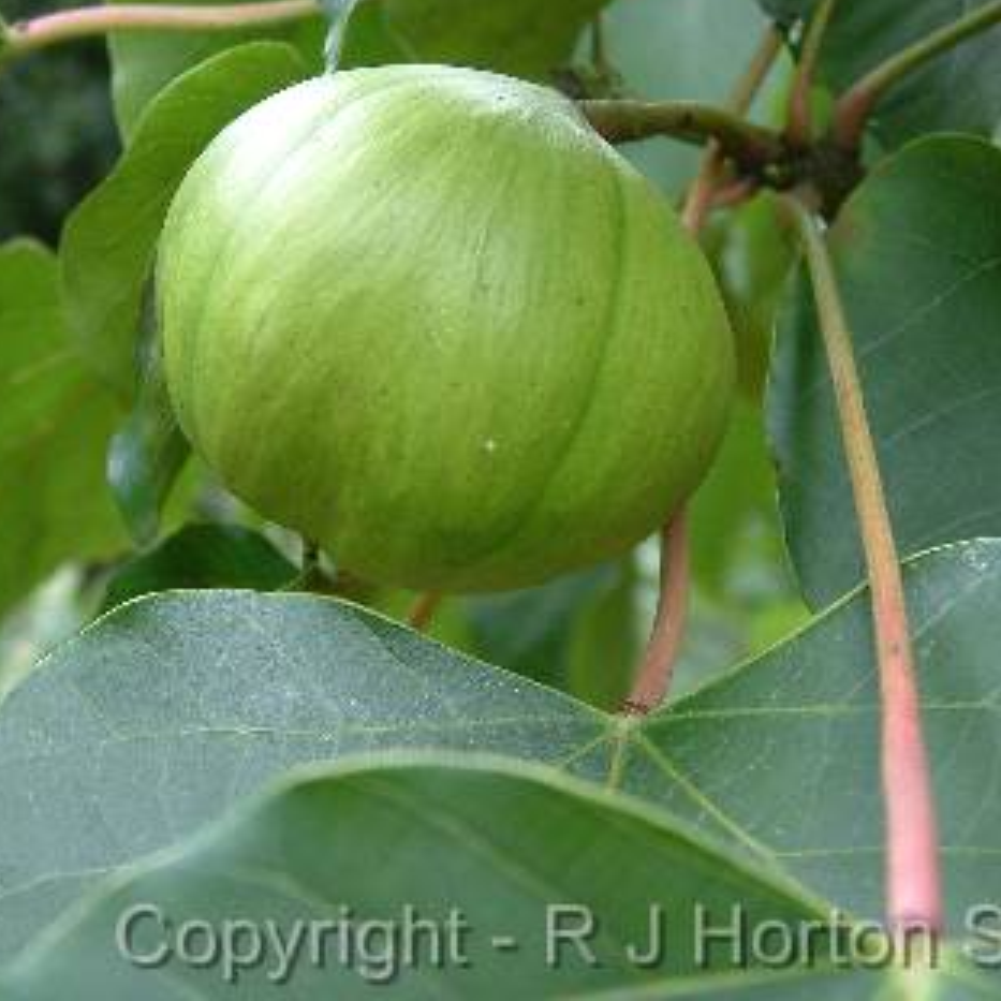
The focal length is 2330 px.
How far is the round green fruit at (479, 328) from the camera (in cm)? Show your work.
Edges: (157, 328), (733, 328)
Real span ≈ 4.8 cm
Apparent span = 733 − 157 = 576 px
Distance from the camera = focal length × real span / apparent span = 2330 × 4.8 / 576 = 19.4 cm
